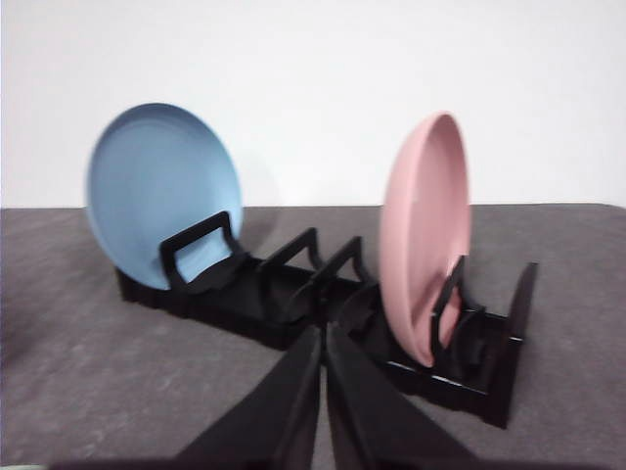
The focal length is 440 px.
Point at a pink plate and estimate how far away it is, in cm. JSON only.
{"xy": [424, 220], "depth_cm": 39.8}
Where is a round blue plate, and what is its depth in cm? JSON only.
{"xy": [161, 175], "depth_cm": 49.6}
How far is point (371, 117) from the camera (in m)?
0.698
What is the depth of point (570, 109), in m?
0.674
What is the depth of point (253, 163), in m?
0.736
